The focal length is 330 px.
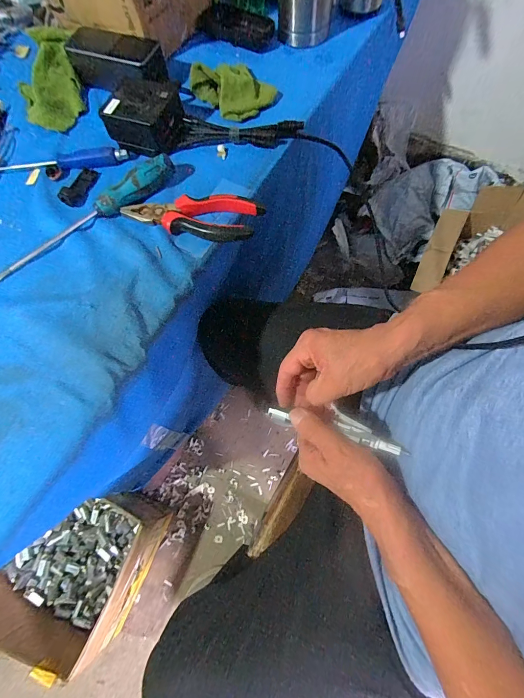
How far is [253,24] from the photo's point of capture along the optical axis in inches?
19.93

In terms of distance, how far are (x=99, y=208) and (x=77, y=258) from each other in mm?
65

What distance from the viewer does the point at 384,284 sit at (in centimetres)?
99.5

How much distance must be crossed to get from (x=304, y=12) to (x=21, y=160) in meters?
0.433

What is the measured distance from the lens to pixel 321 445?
1.018ft

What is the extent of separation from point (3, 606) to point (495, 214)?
145.8 centimetres

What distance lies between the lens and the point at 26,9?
55.2cm

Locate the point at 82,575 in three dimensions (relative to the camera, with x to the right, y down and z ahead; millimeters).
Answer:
(-418, 528, 775)

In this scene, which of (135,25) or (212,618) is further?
(135,25)

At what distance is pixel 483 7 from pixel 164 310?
32.16 inches

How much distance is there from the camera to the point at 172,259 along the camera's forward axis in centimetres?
38.1

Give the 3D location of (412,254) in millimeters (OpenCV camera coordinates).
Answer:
(432, -271, 953)

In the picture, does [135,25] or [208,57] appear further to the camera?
[208,57]

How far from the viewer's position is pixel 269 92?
0.459 meters

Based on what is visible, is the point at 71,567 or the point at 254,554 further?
the point at 71,567

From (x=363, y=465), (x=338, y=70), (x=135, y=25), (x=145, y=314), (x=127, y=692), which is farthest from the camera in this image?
(x=127, y=692)

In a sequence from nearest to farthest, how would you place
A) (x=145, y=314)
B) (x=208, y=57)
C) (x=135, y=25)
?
(x=145, y=314), (x=135, y=25), (x=208, y=57)

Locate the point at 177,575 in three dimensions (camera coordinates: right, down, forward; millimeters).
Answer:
(-211, 562, 825)

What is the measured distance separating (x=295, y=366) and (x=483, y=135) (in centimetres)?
85.6

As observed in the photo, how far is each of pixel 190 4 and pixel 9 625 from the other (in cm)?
116.7

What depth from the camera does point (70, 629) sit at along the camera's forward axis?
0.719 m

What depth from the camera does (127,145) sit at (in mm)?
433

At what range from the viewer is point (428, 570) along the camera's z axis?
26.3cm
